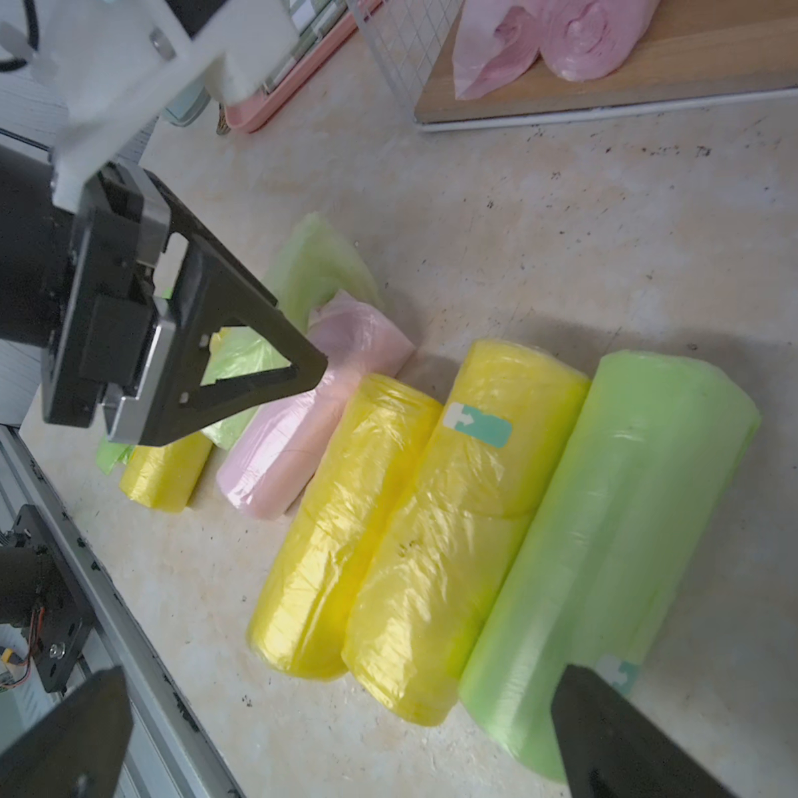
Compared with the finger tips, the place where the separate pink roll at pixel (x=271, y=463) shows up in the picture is higher.
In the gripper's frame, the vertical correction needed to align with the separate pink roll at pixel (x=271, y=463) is 37 millimetres down.
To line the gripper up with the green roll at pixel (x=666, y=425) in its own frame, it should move 95 millimetres right and 27 millimetres up.
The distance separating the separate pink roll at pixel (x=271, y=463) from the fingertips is 152 millimetres.
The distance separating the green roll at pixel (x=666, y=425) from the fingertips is 115 millimetres.
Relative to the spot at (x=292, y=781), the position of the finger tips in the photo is higher.
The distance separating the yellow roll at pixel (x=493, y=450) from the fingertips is 94 millimetres.
